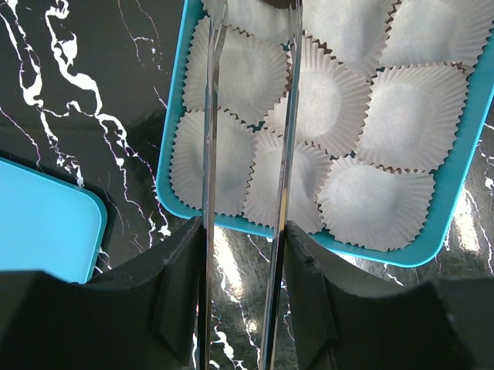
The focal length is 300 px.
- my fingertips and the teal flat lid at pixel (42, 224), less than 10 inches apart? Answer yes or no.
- Yes
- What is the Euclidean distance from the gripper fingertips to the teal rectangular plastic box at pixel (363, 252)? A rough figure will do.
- 4 inches
